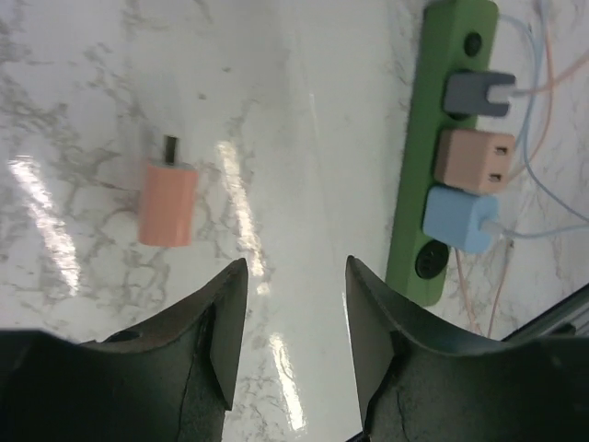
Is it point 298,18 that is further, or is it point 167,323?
point 298,18

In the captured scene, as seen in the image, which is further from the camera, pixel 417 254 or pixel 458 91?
pixel 417 254

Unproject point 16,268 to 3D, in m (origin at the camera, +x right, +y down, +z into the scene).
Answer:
(-0.158, 0.026, 0.199)

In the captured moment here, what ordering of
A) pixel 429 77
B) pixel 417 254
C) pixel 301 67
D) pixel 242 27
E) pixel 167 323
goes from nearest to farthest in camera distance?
1. pixel 167 323
2. pixel 242 27
3. pixel 301 67
4. pixel 429 77
5. pixel 417 254

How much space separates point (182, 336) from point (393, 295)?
0.058 meters

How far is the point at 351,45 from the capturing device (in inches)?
9.95

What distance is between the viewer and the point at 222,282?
0.369ft

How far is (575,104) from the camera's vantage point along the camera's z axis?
1.290 feet

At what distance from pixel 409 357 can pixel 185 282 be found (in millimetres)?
209

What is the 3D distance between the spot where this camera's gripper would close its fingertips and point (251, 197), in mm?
113

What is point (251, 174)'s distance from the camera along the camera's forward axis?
0.247 meters

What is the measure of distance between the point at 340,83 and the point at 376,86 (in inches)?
1.30

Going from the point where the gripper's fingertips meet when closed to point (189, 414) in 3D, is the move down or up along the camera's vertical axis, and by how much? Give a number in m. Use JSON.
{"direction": "down", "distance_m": 0.020}

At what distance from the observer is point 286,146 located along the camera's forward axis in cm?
25.2

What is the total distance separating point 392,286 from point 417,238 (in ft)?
0.182

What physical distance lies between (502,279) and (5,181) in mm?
468

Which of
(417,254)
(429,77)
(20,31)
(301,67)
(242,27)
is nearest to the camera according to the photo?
(20,31)

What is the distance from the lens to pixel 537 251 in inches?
17.44

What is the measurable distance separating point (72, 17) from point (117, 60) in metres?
0.026

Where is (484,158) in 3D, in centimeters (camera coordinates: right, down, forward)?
(12.1, -4.2, 23.5)

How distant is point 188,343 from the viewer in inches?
2.79

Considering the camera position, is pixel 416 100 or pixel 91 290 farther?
pixel 416 100

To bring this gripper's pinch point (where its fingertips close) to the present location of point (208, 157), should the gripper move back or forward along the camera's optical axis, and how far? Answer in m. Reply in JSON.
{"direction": "forward", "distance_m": 0.081}

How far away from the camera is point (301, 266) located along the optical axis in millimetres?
287

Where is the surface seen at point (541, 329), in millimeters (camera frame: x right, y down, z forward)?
(342, 151, 506)

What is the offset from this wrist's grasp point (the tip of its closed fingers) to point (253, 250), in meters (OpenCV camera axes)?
(-0.032, 0.002, 0.115)

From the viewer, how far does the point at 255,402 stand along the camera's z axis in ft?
1.003
